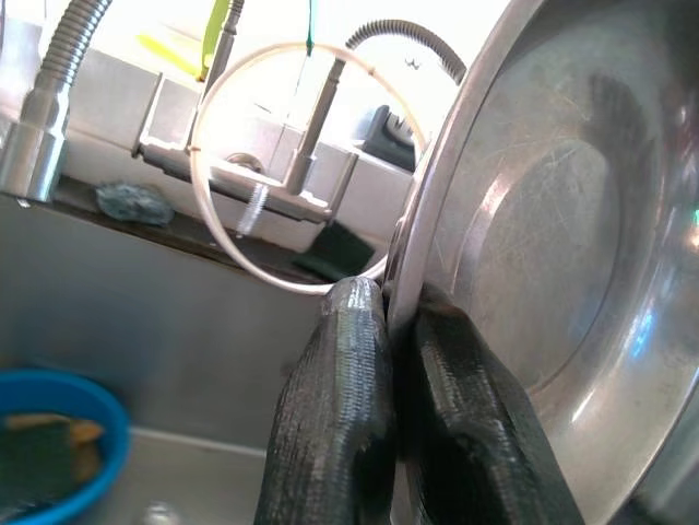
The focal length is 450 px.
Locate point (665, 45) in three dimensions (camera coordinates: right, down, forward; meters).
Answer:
(0.098, -0.067, 0.134)

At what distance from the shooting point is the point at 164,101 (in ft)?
1.309

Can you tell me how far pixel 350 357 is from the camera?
0.065 metres

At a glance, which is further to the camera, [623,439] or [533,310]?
[623,439]

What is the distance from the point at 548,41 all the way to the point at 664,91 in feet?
0.209

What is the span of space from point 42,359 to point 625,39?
52.3cm

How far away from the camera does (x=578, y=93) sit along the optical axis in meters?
0.131

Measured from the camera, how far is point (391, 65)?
1.352 ft

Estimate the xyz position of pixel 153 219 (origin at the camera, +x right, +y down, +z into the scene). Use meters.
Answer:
(-0.183, -0.038, 0.400)

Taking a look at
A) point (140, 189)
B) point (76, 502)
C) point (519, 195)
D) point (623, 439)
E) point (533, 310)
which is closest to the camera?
point (519, 195)

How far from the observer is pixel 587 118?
138mm

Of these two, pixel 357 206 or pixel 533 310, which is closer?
pixel 533 310

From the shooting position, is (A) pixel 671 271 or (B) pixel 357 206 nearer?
(A) pixel 671 271

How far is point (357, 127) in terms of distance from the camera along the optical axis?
48.2cm

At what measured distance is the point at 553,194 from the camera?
0.458ft

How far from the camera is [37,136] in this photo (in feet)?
0.659

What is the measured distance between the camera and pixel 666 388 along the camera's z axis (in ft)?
0.601

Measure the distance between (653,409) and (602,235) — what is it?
0.081 metres

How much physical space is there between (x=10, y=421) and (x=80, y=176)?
0.777 ft

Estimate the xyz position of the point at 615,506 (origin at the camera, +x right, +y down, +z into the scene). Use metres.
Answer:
(0.101, 0.095, 0.166)

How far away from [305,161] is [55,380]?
32.3cm

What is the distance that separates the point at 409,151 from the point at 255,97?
0.176m

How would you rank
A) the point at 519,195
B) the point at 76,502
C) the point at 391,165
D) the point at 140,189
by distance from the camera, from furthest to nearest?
the point at 391,165 > the point at 140,189 > the point at 76,502 > the point at 519,195
